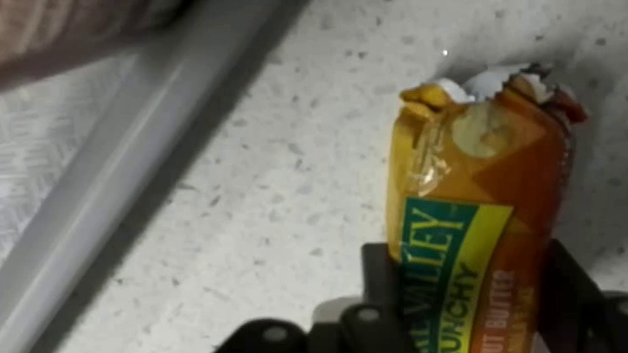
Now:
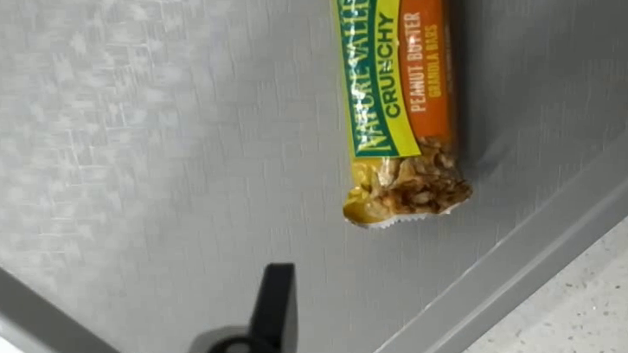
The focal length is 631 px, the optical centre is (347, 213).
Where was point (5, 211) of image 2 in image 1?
out of view
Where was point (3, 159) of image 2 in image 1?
out of view
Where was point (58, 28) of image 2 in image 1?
out of view
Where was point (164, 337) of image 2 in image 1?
out of view
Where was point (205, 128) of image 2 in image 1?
out of view
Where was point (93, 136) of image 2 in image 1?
out of view
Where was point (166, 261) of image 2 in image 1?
out of view
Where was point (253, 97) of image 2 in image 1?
out of view
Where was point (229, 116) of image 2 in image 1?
out of view
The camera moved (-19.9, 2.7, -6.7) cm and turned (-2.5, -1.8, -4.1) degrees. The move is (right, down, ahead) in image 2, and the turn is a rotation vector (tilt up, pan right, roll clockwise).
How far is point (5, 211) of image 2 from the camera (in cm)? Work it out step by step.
Match in image 1: out of view, so can't triangulate
Depth ≈ 28.7 cm
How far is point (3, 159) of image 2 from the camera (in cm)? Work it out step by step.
Match in image 1: out of view, so can't triangulate
Depth ≈ 27.7 cm
